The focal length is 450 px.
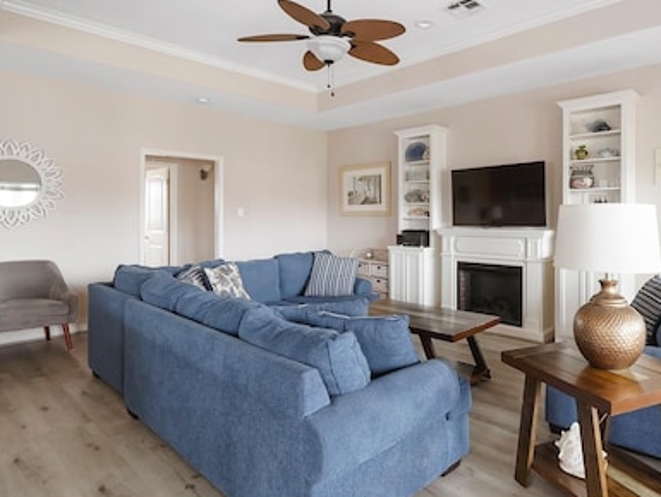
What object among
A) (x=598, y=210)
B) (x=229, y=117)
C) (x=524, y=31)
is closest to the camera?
(x=598, y=210)

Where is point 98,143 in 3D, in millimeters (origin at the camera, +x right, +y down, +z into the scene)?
(-2347, -1121, 5157)

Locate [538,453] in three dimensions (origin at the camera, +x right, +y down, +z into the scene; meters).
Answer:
(0.99, 0.96, 2.07)

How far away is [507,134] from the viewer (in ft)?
15.4

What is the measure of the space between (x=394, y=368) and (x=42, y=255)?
4258 mm

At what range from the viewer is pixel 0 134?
15.3 ft

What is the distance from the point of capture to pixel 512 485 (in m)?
2.03

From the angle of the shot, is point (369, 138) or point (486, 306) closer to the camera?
point (486, 306)

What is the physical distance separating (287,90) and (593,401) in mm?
4908

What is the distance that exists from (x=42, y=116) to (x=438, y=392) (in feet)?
15.4

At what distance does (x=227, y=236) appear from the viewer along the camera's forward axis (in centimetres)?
617

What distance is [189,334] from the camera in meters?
2.30

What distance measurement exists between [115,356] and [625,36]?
13.9ft

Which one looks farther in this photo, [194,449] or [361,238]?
[361,238]

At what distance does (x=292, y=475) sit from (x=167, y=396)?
1109mm

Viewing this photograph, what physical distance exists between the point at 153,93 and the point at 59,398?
126 inches

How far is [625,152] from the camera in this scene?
11.9 ft

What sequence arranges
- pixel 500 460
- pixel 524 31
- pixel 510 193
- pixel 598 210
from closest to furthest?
1. pixel 598 210
2. pixel 500 460
3. pixel 524 31
4. pixel 510 193

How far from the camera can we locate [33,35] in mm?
3958

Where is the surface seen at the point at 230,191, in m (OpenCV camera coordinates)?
(-1.22, -0.76, 6.14)

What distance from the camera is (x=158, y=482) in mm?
2339

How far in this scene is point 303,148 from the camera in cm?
678

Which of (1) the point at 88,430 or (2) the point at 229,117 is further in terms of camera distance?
(2) the point at 229,117
